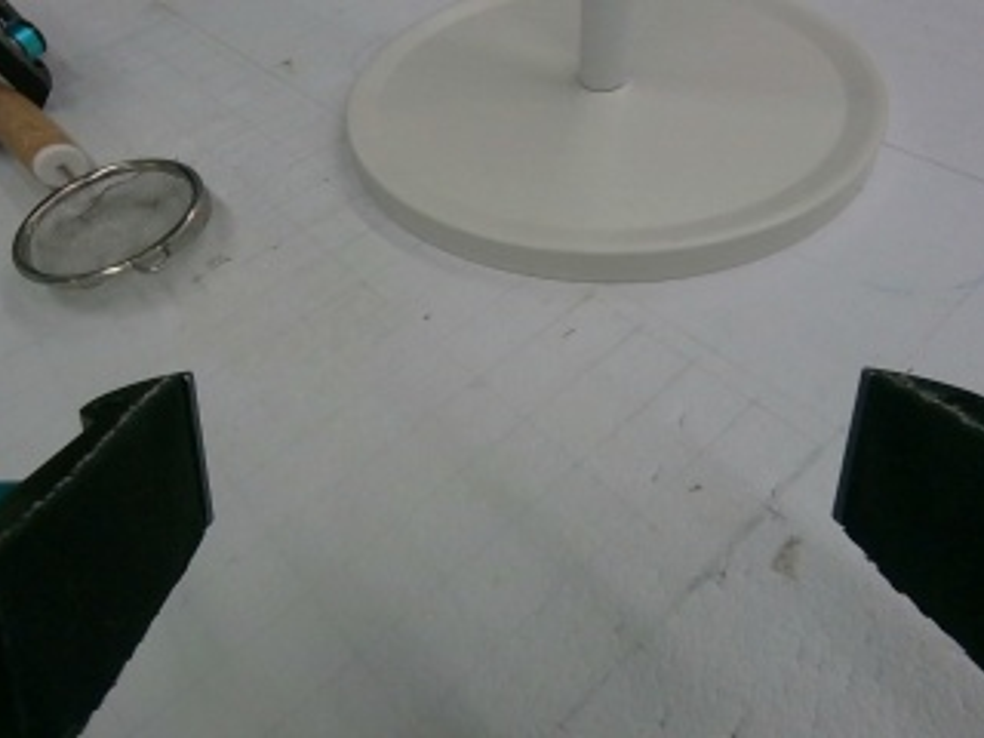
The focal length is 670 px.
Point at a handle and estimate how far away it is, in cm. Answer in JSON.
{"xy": [29, 133], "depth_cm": 27.6}
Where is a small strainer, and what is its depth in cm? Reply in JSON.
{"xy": [124, 210], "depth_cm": 26.6}
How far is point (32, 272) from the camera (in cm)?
23.3
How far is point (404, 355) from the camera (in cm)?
20.3
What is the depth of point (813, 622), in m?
0.143
